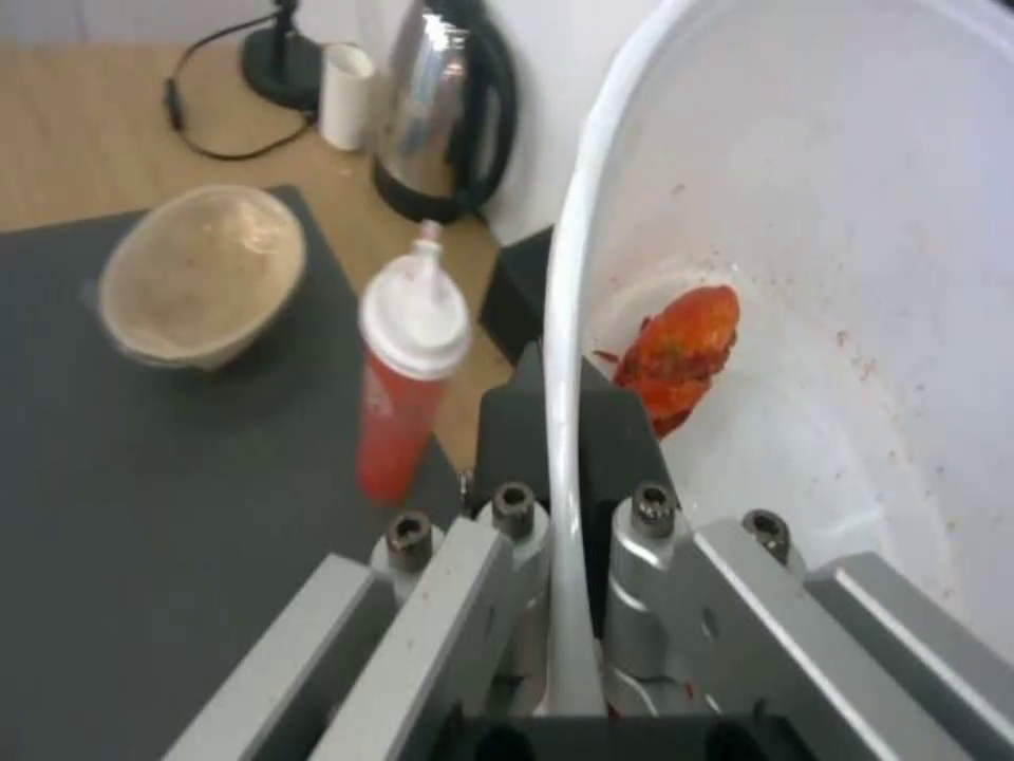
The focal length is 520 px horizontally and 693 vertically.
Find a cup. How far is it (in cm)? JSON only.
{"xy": [346, 82], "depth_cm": 72.6}
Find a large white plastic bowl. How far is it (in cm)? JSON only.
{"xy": [808, 154], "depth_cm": 18.3}
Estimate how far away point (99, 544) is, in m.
0.422
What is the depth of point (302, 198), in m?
0.712
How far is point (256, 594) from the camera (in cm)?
44.4
